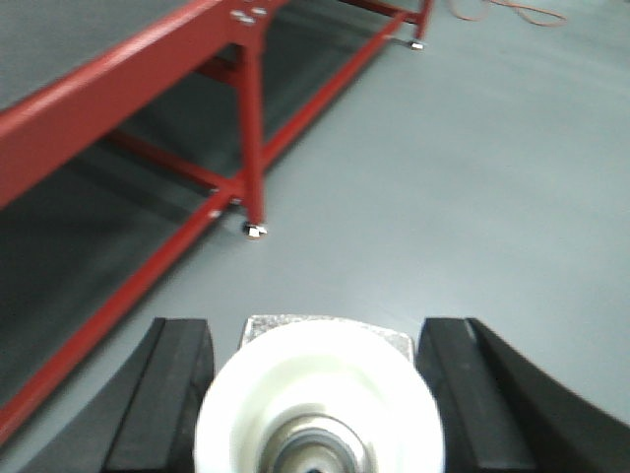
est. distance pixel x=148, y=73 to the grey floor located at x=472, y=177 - 125.9 centimeters
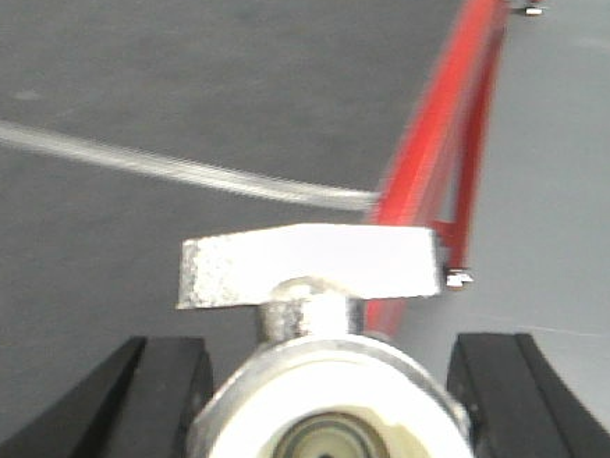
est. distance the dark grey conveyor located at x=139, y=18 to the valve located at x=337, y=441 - 89.6 centimeters
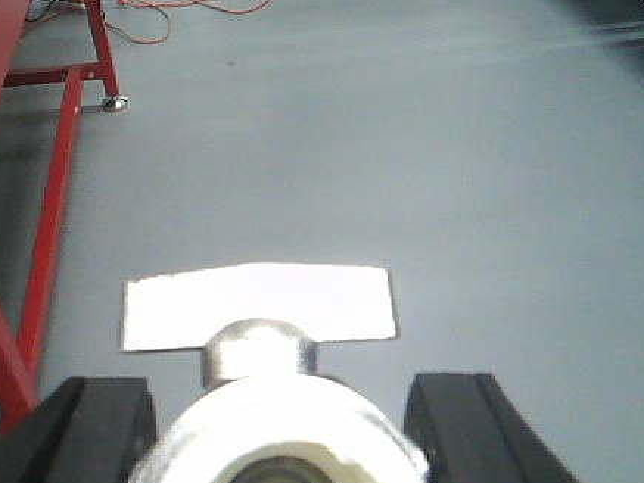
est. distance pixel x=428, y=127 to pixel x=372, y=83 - 33.7 centimeters
